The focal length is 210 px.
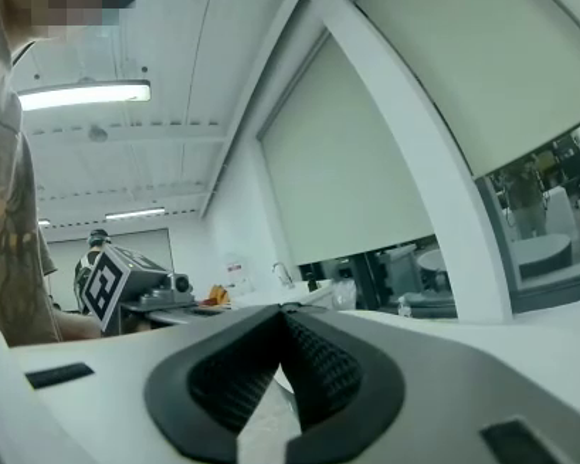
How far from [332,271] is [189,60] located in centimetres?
229.8

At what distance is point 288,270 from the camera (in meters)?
2.195

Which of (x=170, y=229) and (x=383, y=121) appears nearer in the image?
(x=383, y=121)

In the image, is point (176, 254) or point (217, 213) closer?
point (217, 213)

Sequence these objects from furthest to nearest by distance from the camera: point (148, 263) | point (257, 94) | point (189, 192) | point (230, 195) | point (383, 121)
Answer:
point (189, 192)
point (230, 195)
point (257, 94)
point (383, 121)
point (148, 263)

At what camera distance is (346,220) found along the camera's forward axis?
150.0 cm

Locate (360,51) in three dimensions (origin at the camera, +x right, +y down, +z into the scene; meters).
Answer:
(0.414, -0.983, 0.915)

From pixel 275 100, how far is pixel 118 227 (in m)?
4.642

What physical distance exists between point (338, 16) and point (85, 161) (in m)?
3.320

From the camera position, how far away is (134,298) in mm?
172

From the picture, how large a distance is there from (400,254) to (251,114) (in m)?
2.000

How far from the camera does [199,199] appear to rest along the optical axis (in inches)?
172.48

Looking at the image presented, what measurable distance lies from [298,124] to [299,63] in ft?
1.767

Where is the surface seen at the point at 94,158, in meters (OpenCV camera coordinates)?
(-2.622, -0.898, 2.116)

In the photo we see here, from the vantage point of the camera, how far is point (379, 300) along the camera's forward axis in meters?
1.614

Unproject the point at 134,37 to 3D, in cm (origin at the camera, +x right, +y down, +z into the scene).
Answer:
(-119.9, -144.5, 98.9)

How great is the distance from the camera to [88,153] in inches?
78.50

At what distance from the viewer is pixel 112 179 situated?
8.972 ft

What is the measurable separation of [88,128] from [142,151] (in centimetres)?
81.1

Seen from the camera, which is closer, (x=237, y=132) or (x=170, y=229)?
(x=237, y=132)

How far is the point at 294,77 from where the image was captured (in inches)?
63.17

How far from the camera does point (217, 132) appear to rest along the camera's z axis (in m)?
2.399

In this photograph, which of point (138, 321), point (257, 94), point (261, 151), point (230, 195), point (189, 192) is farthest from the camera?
point (189, 192)
